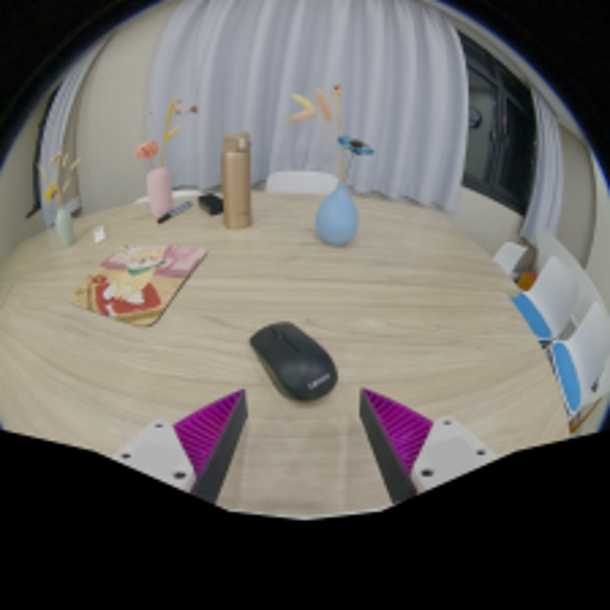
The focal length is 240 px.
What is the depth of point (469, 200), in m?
1.17
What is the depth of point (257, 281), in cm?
36.0
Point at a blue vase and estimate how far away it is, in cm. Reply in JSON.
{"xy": [339, 221], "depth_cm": 42.0}
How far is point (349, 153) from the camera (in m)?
0.96
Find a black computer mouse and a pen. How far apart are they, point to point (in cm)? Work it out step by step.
Black computer mouse: pixel (300, 366), depth ≈ 21.9 cm
Pen: pixel (186, 205), depth ≈ 59.4 cm
Gap across the image ≈ 48.9 cm
Depth gap = 59.4 − 21.9 = 37.5 cm
Distance = √(gap across the image² + depth gap²) = √(48.9² + 37.5²) = 61.6 cm
